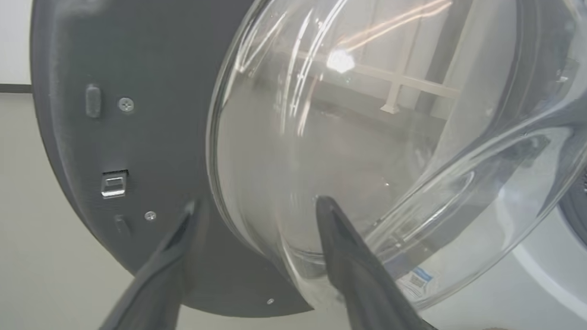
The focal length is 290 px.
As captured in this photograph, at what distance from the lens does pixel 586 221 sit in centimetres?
38.1

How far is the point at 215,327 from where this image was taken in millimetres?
525

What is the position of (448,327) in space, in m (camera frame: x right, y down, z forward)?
(0.278, 0.295, 0.563)

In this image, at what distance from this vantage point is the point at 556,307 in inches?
17.03

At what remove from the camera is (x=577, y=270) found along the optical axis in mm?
405

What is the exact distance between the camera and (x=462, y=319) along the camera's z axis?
0.537 m

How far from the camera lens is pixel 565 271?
16.21 inches

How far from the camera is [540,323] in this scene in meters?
0.454

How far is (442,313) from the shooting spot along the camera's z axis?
1.827 ft

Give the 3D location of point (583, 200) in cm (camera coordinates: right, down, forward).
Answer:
(34.8, 4.3, 37.4)

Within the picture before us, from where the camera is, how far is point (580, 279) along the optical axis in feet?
1.330
